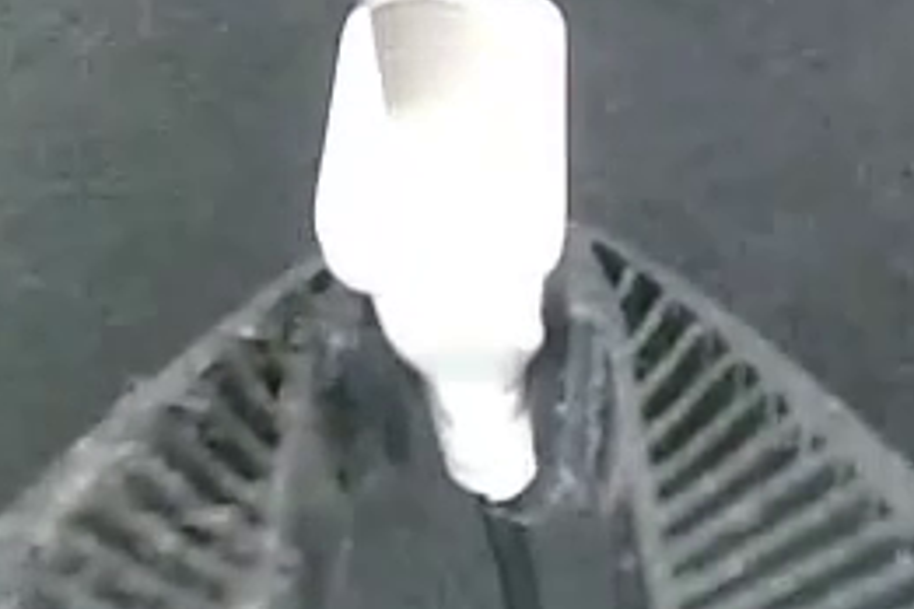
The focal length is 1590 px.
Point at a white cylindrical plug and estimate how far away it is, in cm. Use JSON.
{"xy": [435, 141], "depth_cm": 12.1}
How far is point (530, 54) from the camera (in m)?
0.121
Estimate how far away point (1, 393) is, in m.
0.210
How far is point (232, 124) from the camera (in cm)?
21.9
